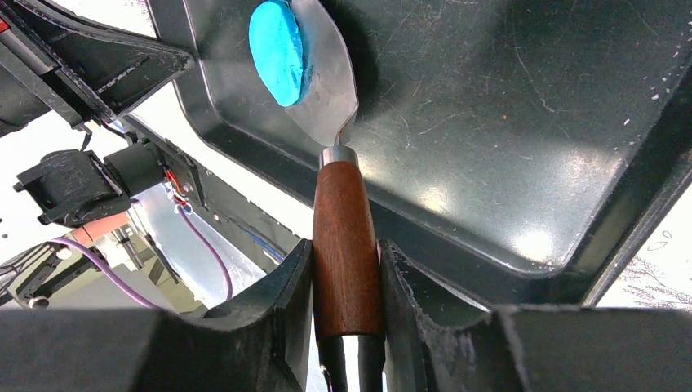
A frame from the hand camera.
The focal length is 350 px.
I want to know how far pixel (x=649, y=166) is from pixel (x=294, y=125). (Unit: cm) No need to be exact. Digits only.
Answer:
21
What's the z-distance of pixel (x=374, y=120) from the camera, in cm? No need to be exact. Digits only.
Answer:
21
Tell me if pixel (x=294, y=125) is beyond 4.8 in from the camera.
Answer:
Yes.
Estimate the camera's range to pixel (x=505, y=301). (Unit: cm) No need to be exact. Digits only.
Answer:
20
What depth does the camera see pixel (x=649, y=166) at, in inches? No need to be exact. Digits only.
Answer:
5
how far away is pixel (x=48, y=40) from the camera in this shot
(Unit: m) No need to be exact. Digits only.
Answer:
0.24
